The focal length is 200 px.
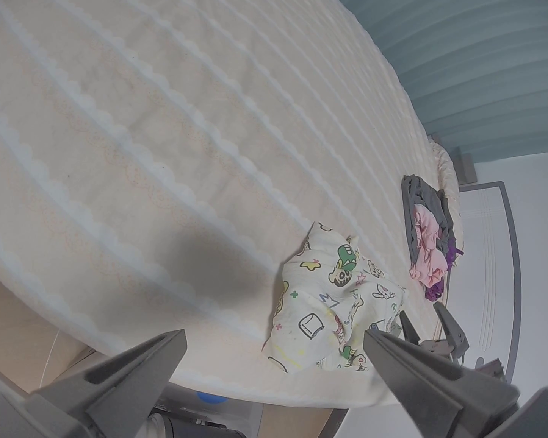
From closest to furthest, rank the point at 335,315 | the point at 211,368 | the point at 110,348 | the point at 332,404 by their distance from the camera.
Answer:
the point at 110,348 < the point at 211,368 < the point at 335,315 < the point at 332,404

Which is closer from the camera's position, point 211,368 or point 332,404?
point 211,368

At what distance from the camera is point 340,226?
12.51 inches

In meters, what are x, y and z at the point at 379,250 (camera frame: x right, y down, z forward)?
(0.233, 0.065, 0.396)

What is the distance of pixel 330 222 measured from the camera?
0.996ft

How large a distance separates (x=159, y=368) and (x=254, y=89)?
31.3 cm

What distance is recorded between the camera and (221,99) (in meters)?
0.222

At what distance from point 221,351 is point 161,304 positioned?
0.271 ft

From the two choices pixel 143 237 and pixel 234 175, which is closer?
pixel 143 237

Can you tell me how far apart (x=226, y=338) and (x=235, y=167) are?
0.189 metres

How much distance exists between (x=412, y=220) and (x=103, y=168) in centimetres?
67.6

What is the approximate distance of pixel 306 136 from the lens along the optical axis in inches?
11.84

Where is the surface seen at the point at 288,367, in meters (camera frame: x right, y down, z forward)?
(0.015, 0.155, 0.172)

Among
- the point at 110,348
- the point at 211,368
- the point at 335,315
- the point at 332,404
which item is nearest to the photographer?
the point at 110,348

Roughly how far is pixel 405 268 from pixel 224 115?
575 millimetres

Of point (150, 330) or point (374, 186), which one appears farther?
point (374, 186)

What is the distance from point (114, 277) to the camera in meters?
0.135

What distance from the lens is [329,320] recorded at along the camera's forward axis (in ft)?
0.644

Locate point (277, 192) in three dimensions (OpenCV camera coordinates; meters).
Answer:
(0.005, -0.033, 0.251)

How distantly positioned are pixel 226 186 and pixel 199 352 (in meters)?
0.178

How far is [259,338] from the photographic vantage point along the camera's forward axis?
20.4cm

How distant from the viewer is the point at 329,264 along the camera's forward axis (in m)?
0.223

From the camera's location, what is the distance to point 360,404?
1.060 feet
